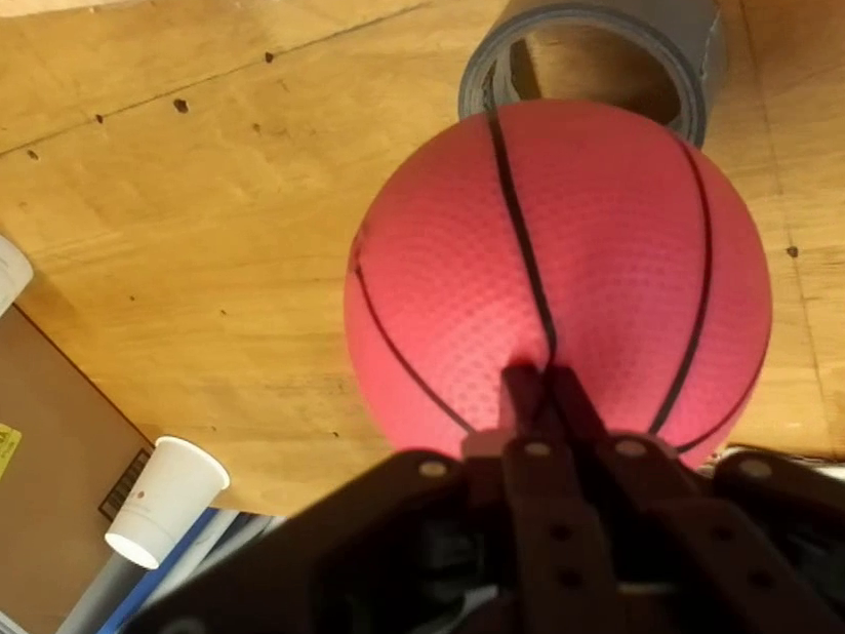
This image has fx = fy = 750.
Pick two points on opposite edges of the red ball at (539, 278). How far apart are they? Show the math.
True size ≈ 10.2 cm
Edges: (349, 271), (769, 288)
Size in the image = √((769 - 349)² + (288 - 271)²) = 420 px
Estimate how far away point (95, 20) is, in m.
0.402
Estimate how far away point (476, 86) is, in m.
0.283
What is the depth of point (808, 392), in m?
0.385
